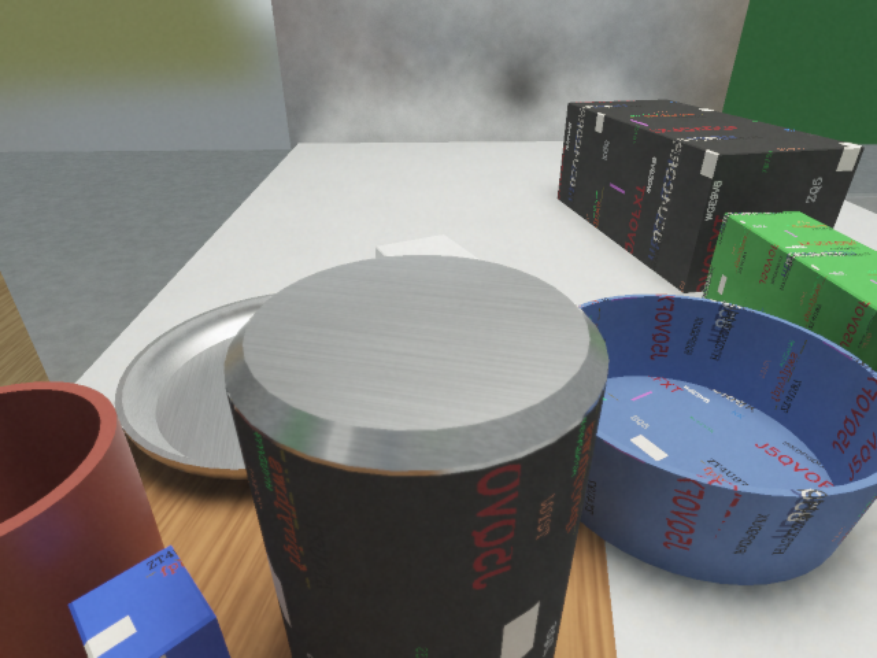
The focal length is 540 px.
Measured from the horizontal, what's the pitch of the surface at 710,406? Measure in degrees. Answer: 0
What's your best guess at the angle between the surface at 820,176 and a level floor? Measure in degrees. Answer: 90
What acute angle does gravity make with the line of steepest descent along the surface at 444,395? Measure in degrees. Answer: 90
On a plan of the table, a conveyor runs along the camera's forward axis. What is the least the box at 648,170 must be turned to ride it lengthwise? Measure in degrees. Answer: 11
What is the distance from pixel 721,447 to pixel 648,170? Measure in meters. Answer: 0.23
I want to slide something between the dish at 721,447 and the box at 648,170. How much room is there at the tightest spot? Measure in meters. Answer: 0.11
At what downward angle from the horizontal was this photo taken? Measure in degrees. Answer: 30
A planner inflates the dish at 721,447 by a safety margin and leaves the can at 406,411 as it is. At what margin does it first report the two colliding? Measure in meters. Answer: 0.03
